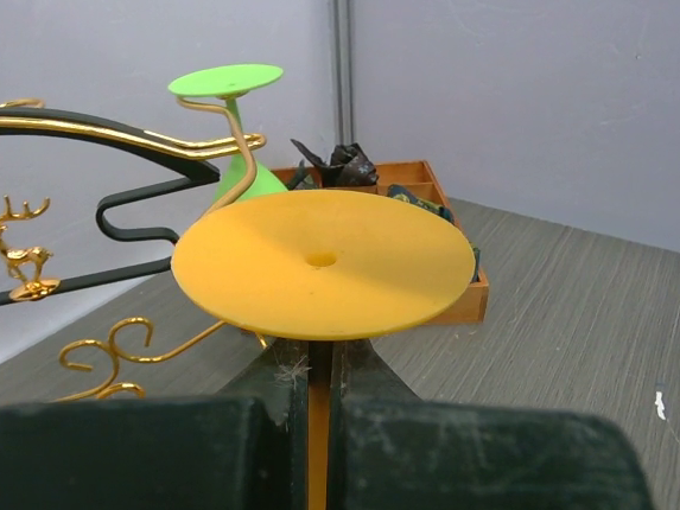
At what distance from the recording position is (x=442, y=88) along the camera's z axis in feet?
2.407

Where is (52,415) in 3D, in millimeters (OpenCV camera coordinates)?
(-21, 12, 32)

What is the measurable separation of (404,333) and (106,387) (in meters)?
0.298

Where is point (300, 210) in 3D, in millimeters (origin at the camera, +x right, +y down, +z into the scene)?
(-12, -13, 139)

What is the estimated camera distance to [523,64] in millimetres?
648

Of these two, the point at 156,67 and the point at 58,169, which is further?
the point at 156,67

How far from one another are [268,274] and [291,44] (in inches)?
27.53

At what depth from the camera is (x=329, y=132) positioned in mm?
863

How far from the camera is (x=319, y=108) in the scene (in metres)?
0.821

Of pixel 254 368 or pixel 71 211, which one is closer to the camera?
pixel 254 368

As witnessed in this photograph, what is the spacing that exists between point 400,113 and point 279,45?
227mm

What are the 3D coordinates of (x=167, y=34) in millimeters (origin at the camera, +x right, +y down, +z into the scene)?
(-207, -264, 555)

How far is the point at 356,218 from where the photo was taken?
13.5 centimetres

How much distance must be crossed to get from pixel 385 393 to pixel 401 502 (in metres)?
0.052

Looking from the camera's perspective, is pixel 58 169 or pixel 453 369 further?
pixel 58 169

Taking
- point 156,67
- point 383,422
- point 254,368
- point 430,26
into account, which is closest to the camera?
point 383,422

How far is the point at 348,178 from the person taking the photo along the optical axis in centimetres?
67.9

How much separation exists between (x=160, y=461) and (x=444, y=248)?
0.098 m

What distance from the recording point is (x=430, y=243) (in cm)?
12.1

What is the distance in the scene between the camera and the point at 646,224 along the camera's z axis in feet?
2.100

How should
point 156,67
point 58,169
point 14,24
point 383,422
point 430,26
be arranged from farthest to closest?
point 430,26 > point 156,67 > point 58,169 > point 14,24 > point 383,422

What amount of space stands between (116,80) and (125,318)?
0.890ft

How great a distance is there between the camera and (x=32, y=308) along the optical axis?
1.676 feet
